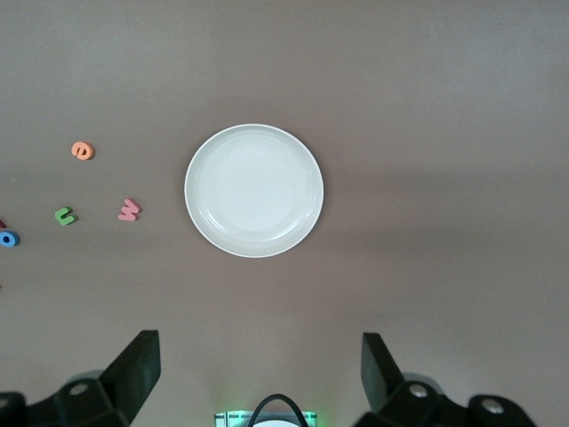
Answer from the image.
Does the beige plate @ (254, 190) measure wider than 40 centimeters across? no
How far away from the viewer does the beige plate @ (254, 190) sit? 0.51 meters
